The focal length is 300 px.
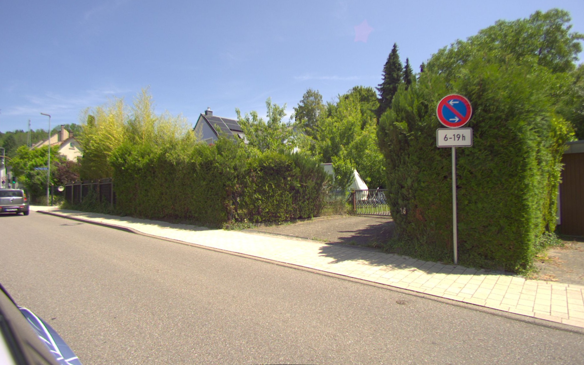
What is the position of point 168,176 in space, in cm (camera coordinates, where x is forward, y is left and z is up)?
(1231, 483, 21)

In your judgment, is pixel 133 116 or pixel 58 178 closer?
pixel 133 116

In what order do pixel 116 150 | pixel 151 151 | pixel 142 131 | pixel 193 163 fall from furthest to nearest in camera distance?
pixel 142 131
pixel 116 150
pixel 151 151
pixel 193 163

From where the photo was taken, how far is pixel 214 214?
10.3 metres

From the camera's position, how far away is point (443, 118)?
545cm

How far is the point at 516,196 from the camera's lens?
490 cm

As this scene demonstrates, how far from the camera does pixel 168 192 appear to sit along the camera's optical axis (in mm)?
12207

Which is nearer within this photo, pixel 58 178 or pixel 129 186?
pixel 129 186

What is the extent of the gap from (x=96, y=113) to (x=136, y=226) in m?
12.1

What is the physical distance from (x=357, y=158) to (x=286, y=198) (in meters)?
10.9

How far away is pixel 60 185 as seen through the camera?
92.2 ft

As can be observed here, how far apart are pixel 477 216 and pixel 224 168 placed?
7.20m

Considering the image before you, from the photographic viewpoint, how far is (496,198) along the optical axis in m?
5.09

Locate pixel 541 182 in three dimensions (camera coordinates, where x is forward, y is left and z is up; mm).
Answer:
(4986, -4176, -18)

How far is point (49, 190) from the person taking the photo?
2760 centimetres

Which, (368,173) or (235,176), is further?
(368,173)

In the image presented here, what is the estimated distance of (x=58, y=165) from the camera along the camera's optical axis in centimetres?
2864

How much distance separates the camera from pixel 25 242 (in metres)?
8.68

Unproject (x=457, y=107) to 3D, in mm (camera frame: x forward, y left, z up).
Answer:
(5435, -3042, 1295)

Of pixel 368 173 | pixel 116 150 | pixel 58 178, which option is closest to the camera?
pixel 116 150

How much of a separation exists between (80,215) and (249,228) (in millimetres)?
13103

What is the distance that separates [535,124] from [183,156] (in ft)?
33.7

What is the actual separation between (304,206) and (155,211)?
6.50 meters
